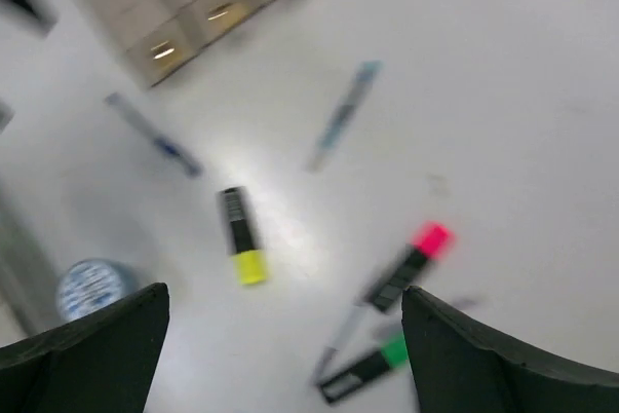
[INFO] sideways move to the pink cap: 138 millimetres right.
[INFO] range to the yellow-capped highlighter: 417 millimetres.
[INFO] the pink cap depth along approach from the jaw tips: 184 millimetres.
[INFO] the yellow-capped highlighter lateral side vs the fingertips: Left.
